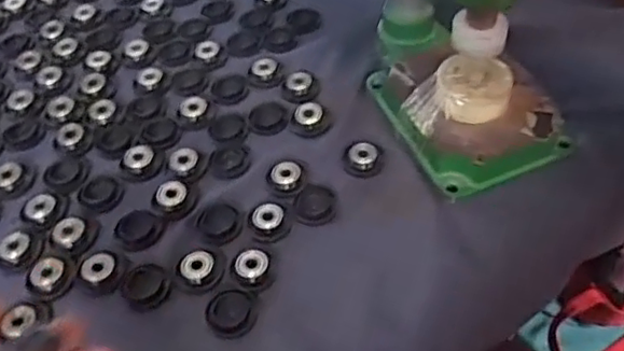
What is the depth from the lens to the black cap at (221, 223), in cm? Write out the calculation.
Opposite edges: (196, 223), (240, 223)
Physical size parallel to the image plane ~ 3.2 cm
Size in the image = 240 - 196 = 44 px
Focal length ~ 680 px
Depth = focal length * physical size / size in the image = 680 * 3.2 / 44 = 49.5 cm
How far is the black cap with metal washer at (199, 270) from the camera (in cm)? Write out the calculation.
Opposite edges: (175, 270), (223, 270)
Physical size parallel to the image plane ~ 3.3 cm
Size in the image = 223 - 175 = 48 px
Depth = focal length * physical size / size in the image = 680 * 3.3 / 48 = 46.8 cm
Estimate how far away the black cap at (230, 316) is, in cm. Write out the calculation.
Opposite edges: (204, 313), (256, 313)
Physical size parallel to the image plane ~ 3.4 cm
Size in the image = 256 - 204 = 52 px
Depth = focal length * physical size / size in the image = 680 * 3.4 / 52 = 44.5 cm
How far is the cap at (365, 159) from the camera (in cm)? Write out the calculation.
Opposite edges: (343, 159), (381, 159)
Physical size parallel to the image plane ~ 2.9 cm
Size in the image = 381 - 343 = 38 px
Depth = focal length * physical size / size in the image = 680 * 2.9 / 38 = 51.9 cm
